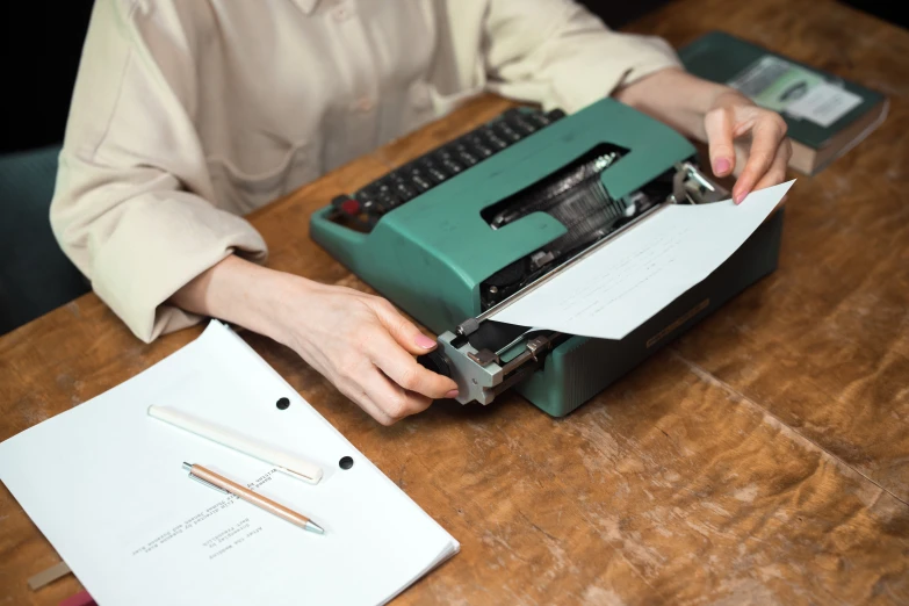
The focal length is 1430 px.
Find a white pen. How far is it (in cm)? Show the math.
Location: (239, 444)
Endpoints: (149, 406), (320, 476)
Size in pixels = sqrt((320 - 149)**2 + (476 - 406)**2) = 185 px
True size ~ 13.5 cm
Distance from the camera = focal length * true size / size in pixels = 1430 * 13.5 / 185 = 104.4 cm
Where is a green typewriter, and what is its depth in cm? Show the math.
Location: (529, 238)
Endpoints: (341, 262), (780, 214)
Size in pixels = sqrt((780 - 341)**2 + (262 - 214)**2) = 442 px
True size ~ 34.8 cm
Distance from the camera = focal length * true size / size in pixels = 1430 * 34.8 / 442 = 112.6 cm
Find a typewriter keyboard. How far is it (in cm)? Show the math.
Location: (438, 166)
Endpoints: (336, 219), (561, 110)
Size in pixels = sqrt((561 - 336)**2 + (219 - 110)**2) = 250 px
True size ~ 20.9 cm
Distance from the camera = focal length * true size / size in pixels = 1430 * 20.9 / 250 = 119.5 cm
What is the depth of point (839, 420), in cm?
106.4
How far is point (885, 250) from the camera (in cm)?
120.7
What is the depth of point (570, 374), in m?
1.04
